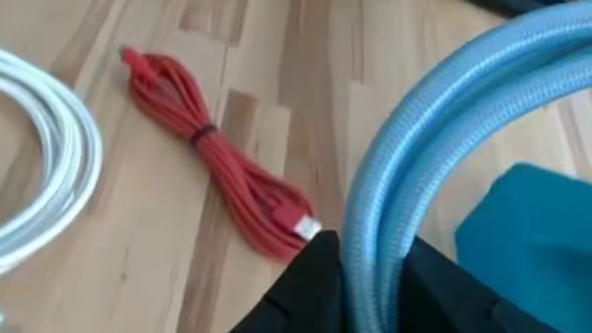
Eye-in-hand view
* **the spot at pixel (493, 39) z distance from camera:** 3.0 inches
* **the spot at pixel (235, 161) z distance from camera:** 11.7 inches
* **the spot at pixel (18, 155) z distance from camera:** 10.6 inches
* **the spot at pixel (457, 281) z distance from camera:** 3.1 inches
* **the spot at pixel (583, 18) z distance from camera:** 3.0 inches
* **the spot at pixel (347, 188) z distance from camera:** 13.2 inches
